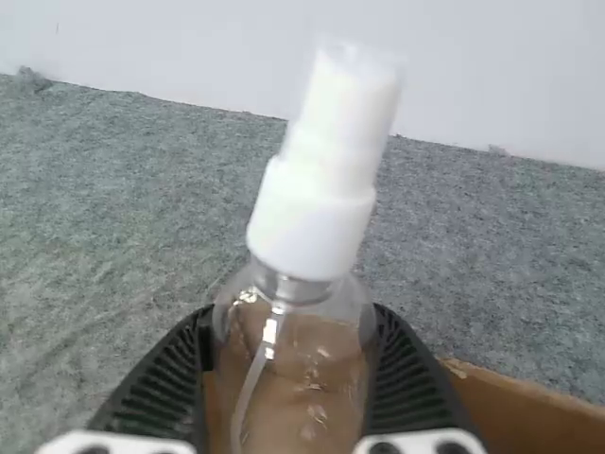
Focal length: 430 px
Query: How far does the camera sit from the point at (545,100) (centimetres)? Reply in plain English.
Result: The estimated depth of the point at (545,100) from the camera is 25.3cm.
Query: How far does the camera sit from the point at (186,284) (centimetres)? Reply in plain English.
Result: The estimated depth of the point at (186,284) from the camera is 21.9cm.
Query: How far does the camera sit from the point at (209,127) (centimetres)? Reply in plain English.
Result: The estimated depth of the point at (209,127) from the camera is 31.2cm.
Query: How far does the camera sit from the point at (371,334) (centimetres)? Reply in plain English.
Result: The estimated depth of the point at (371,334) from the camera is 11.8cm.
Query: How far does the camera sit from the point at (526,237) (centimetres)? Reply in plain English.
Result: The estimated depth of the point at (526,237) from the camera is 24.8cm.
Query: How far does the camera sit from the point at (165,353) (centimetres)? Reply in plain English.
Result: The estimated depth of the point at (165,353) from the camera is 10.1cm.
